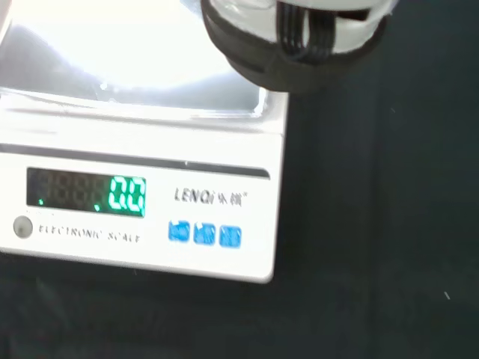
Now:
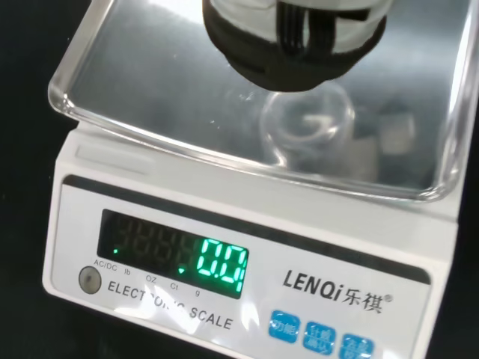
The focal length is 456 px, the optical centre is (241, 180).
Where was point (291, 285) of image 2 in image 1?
[180, 198]
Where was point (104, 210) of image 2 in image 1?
[28, 168]
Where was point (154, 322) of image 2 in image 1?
[79, 250]
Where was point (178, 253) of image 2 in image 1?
[92, 194]
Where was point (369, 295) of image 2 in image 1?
[233, 195]
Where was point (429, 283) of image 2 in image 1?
[269, 177]
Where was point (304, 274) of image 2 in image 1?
[187, 188]
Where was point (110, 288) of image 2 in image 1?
[40, 230]
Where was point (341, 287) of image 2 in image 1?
[214, 193]
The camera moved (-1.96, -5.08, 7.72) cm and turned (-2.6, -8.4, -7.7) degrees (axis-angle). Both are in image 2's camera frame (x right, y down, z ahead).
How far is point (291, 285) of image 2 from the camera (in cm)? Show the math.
In image 1: (180, 198)
Lens distortion: small
With the camera's turn undone = (180, 198) rotated by (2.6, 8.4, 7.7) degrees = (247, 173)
Shift in y = 173 - 285 = -112 px
Pixels from centre = 173 - 180 = -7 px
Depth = (focal length * move down - pixels from centre * move ahead) / shift = (456 * (-5.08) - (-7) * 7.72) / (-112) = (-2316.48 - (-54.04)) / (-112) = -2262.44 / (-112) = 20.2 cm
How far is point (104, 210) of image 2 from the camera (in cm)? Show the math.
In image 1: (28, 168)
Lens distortion: small
With the camera's turn undone = (28, 168) rotated by (2.6, 8.4, 7.7) degrees = (109, 126)
Shift in y = 126 - 210 = -84 px
Pixels from centre = 126 - 180 = -54 px
Depth = (focal length * move down - pixels from centre * move ahead) / shift = (456 * (-5.08) - (-54) * 7.72) / (-84) = (-2316.48 - (-416.88)) / (-84) = -1899.6 / (-84) = 22.6 cm
